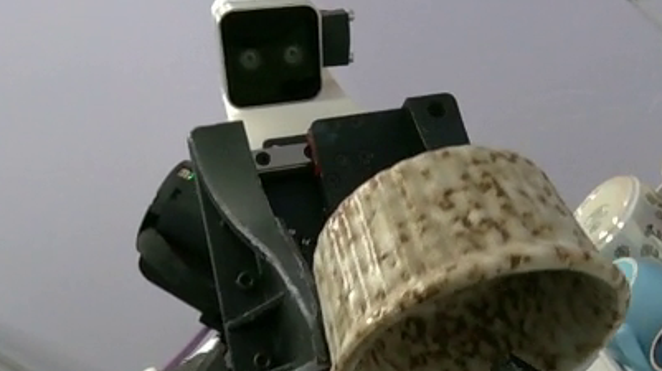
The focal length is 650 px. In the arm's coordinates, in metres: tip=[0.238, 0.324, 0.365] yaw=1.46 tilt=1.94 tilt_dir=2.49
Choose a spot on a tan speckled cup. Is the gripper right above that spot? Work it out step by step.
Tan speckled cup: at (456, 264)
Going straight down, the gripper lands at: (355, 352)
Gap right in the picture ~ 0.031 m
Gap up in the picture ~ -0.021 m (measured in the arm's xy plane; from this camera angle, the point appears above the landing spot)
Picture right, in the arm's axes = (cos(yaw), sin(yaw)) = (cos(1.46), sin(1.46)) = (0.111, 0.994)
Picture up, in the arm's axes = (-sin(yaw), cos(yaw)) = (-0.994, 0.111)
Move = gap right * picture right + gap up * picture up = 0.031 * (0.111, 0.994) + (-0.021) * (-0.994, 0.111) = (0.024, 0.028) m
New position = tip + move = (0.238, 0.324) + (0.024, 0.028) = (0.262, 0.352) m
Distance to move = sqrt(0.024**2 + 0.028**2) = 0.037 m
Lined up (within 0.02 m)? 0.037 >= 0.02, so no
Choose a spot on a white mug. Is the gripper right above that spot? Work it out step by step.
White mug: at (624, 218)
Going straight down, the gripper lands at: (355, 352)
Gap right in the picture ~ 0.104 m
Gap up in the picture ~ 0.356 m
Picture right, in the arm's axes = (cos(yaw), sin(yaw)) = (cos(1.46), sin(1.46)) = (0.111, 0.994)
Picture up, in the arm's axes = (-sin(yaw), cos(yaw)) = (-0.994, 0.111)
Move = gap right * picture right + gap up * picture up = 0.104 * (0.111, 0.994) + 0.356 * (-0.994, 0.111) = (-0.342, 0.143) m
New position = tip + move = (0.238, 0.324) + (-0.342, 0.143) = (-0.104, 0.467) m
Distance to move = sqrt((-0.342)**2 + 0.143**2) = 0.371 m
Lined up (within 0.02 m)? 0.371 >= 0.02, so no
